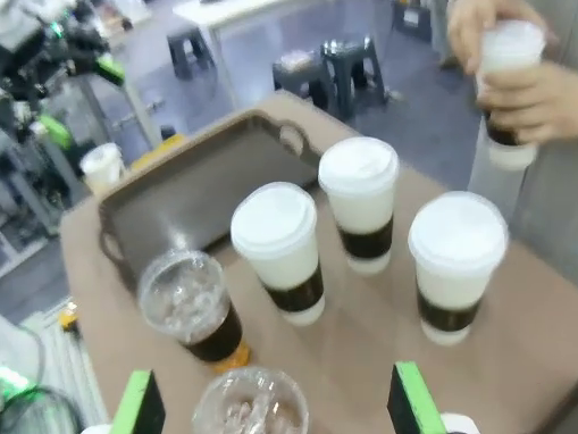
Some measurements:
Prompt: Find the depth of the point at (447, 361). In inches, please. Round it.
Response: approximately 17 in

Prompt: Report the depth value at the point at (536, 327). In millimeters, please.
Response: approximately 424 mm

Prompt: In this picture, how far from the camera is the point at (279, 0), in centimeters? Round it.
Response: approximately 170 cm

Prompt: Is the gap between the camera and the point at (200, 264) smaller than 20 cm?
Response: no

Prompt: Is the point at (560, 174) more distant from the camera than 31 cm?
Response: yes

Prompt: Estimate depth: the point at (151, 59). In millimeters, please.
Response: approximately 4076 mm

